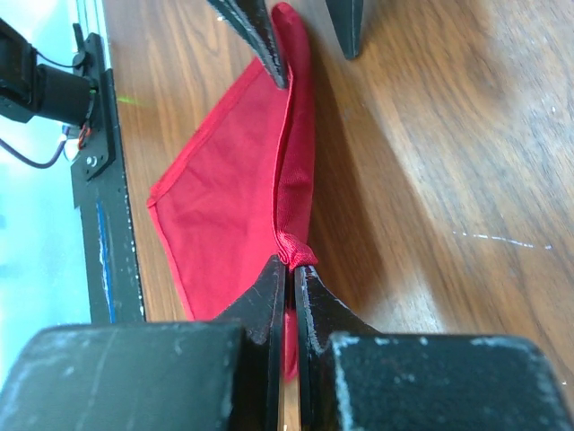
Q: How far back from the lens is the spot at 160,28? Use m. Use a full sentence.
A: The spot at 160,28 is at a depth of 0.393m.
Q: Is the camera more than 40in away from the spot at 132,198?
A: Nope.
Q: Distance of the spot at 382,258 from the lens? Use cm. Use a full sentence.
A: In this image, the depth of the spot at 382,258 is roughly 21.6cm.
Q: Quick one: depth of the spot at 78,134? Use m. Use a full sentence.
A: The camera sees the spot at 78,134 at a depth of 0.478m.
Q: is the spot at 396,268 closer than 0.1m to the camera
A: Nope.
